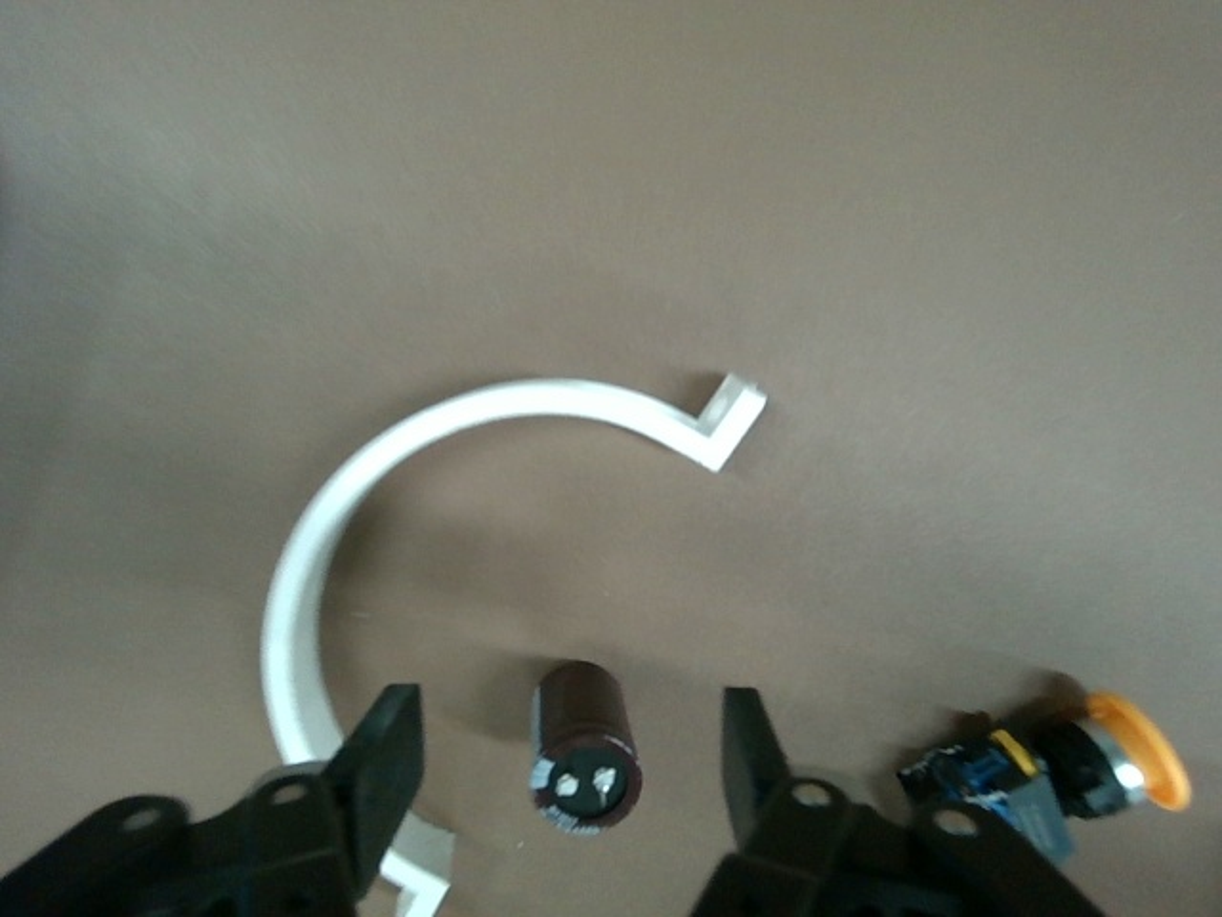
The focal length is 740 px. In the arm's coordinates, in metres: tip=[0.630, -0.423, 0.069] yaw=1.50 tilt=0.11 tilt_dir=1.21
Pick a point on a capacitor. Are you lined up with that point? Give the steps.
Capacitor: at (585, 746)
Spot straight below the gripper: (560, 637)
Error right in the picture: about 0.005 m
Error up in the picture: about -0.015 m
Picture right, in the arm's axes = (cos(yaw), sin(yaw)) = (cos(1.50), sin(1.50)) = (0.071, 0.997)
Picture up, in the arm's axes = (-sin(yaw), cos(yaw)) = (-0.997, 0.071)
Move = error right * picture right + error up * picture up = 0.005 * (0.071, 0.997) + (-0.015) * (-0.997, 0.071) = (0.015, 0.004) m
Goal = tip + move = (0.630, -0.423) + (0.015, 0.004) = (0.645, -0.419) m
Distance to move = sqrt(0.015^2 + 0.004^2) = 0.016 m
Lined up (within 0.02 m)? 0.016 < 0.02, so yes
